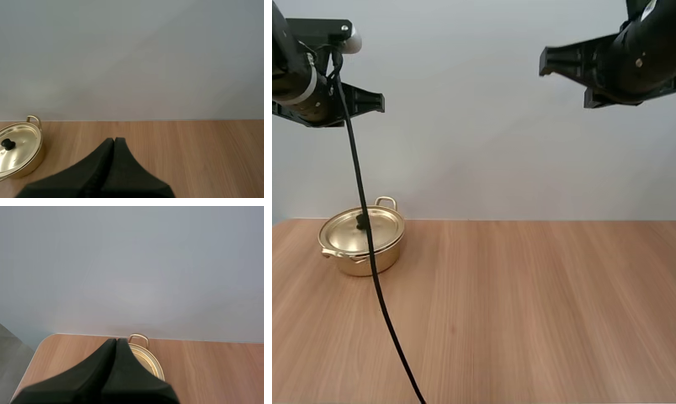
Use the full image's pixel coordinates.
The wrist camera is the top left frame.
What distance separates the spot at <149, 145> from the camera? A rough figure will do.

The camera is 52 cm from the spot at <149, 145>.

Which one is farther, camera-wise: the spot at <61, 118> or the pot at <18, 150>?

The spot at <61, 118> is farther.

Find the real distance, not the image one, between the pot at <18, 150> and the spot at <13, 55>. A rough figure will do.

About 27 cm.

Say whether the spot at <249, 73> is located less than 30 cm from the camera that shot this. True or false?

False

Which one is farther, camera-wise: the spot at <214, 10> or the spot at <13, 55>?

I'd go with the spot at <13, 55>.

